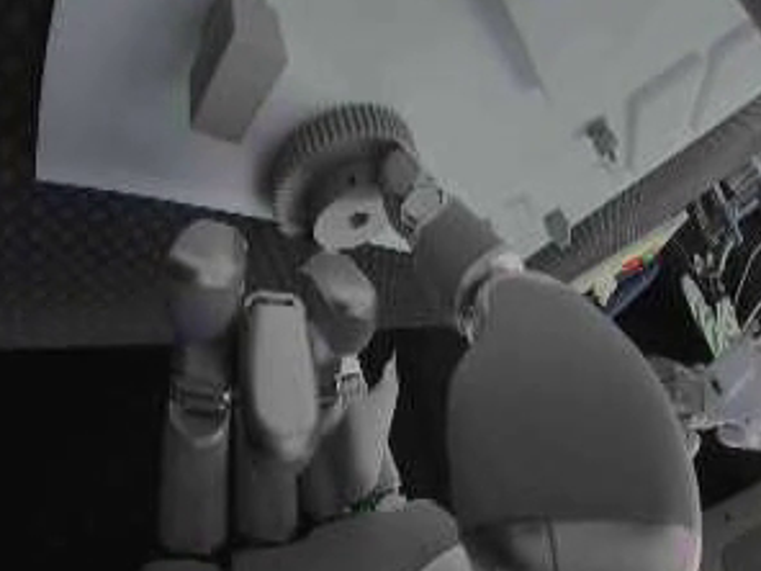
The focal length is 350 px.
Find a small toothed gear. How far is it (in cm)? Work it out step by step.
Location: (338, 153)
Opposite edges: (271, 196), (409, 133)
Size in the image = √((409 - 271)² + (196 - 133)²) = 152 px
Actual size ≈ 5.3 cm
Distance = focal length · actual size / size in the image = 350 · 5.3 / 152 = 12.2 cm
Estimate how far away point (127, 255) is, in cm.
12.1
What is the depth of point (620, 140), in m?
0.203
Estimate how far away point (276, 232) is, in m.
0.159
